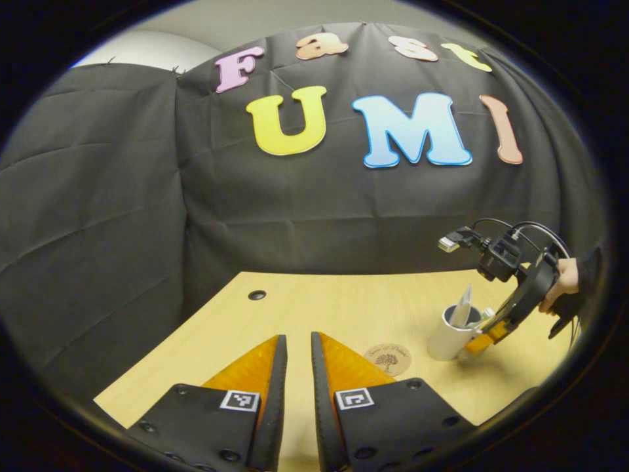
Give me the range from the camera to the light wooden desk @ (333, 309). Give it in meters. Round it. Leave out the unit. 0.56
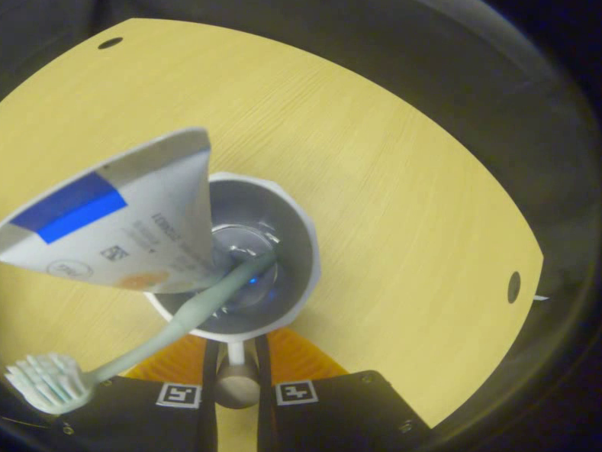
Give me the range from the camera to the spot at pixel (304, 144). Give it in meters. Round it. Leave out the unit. 0.24
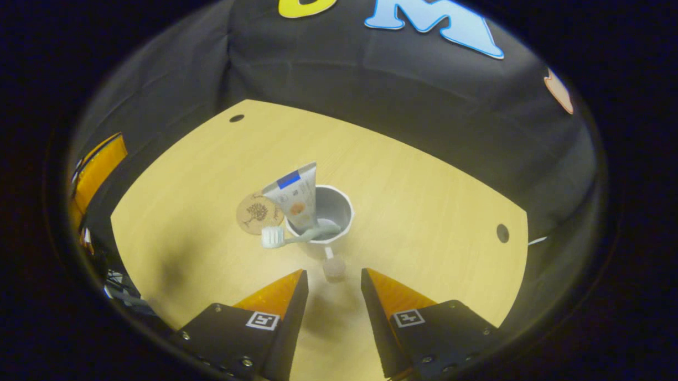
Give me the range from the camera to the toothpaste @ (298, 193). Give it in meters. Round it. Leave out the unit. 0.15
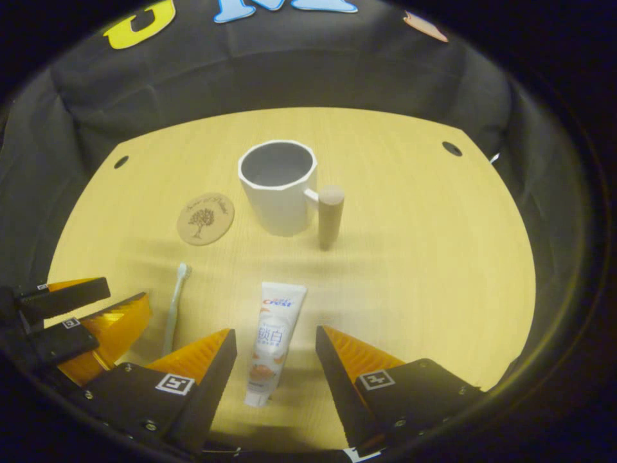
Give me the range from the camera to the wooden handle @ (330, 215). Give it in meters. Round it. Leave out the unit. 0.19
